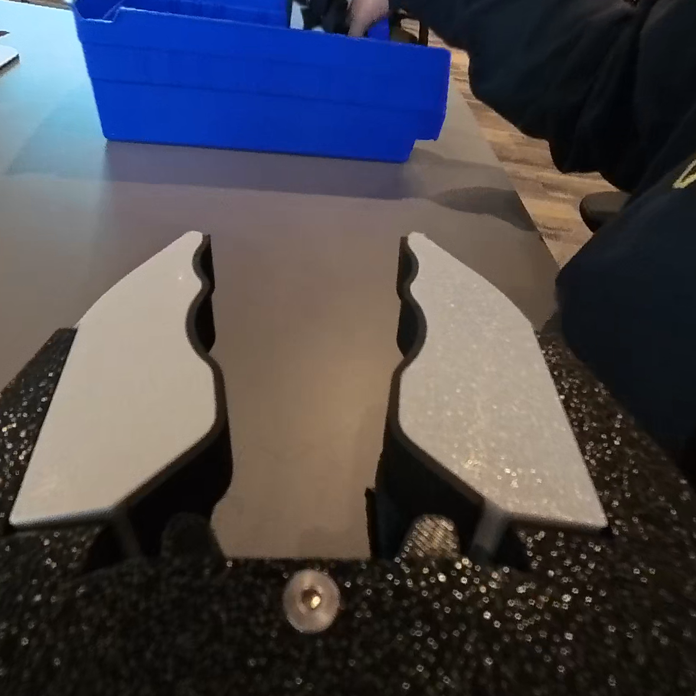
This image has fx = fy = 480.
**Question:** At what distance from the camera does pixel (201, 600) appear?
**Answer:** About 54 mm.

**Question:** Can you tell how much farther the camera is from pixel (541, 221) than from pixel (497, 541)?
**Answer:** About 1802 mm.

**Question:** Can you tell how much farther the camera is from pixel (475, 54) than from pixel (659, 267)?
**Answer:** About 155 mm.

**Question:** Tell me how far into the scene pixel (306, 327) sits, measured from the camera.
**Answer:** About 258 mm.

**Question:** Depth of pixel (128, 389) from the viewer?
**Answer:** About 78 mm.

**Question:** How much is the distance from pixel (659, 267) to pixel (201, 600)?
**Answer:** About 223 mm.

